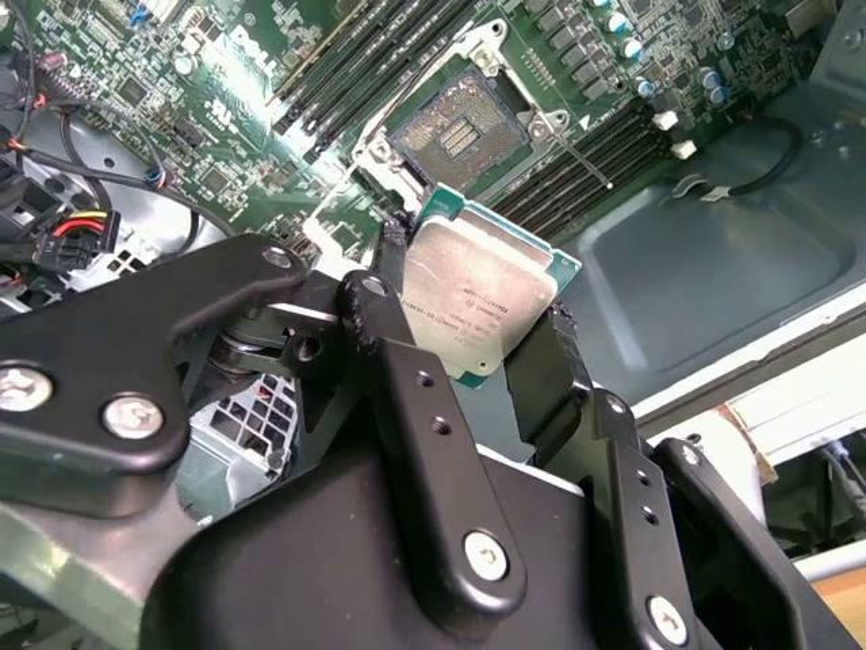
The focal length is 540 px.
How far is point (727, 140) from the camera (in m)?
0.282
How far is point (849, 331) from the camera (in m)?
0.175
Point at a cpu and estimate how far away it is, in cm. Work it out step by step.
Location: (481, 305)
Endpoints: (405, 253), (531, 328)
Apparent span = √((531 − 405)² + (328 − 253)²) = 147 px
Real span ≈ 4.1 cm
Distance from the camera = focal length × real span ÷ apparent span = 540 × 4.1 ÷ 147 = 15.1 cm
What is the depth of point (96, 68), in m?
0.272
